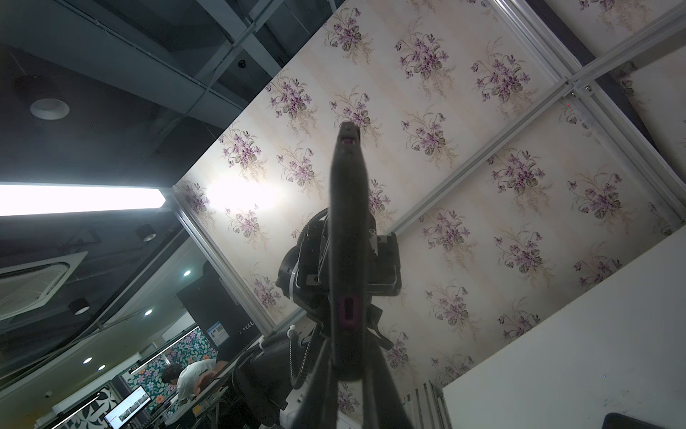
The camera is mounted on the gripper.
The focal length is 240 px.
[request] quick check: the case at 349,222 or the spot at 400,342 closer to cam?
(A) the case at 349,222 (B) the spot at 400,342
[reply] (A)
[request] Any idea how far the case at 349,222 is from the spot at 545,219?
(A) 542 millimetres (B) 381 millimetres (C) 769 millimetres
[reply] (C)
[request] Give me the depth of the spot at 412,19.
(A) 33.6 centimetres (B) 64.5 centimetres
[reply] (B)
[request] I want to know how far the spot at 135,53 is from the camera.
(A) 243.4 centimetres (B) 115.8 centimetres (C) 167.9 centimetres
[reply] (C)
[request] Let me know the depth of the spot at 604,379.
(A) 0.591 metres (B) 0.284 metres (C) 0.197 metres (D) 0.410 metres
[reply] (D)
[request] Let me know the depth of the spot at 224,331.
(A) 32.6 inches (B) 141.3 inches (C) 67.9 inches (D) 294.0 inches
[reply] (A)
